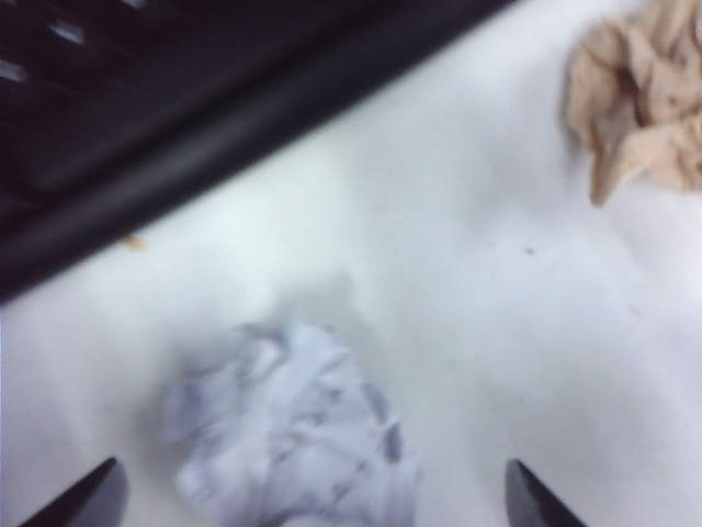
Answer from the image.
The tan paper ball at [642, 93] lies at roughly 4.9in from the camera.
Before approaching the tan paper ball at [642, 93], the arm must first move 3.1in to the right and 2.2in up.
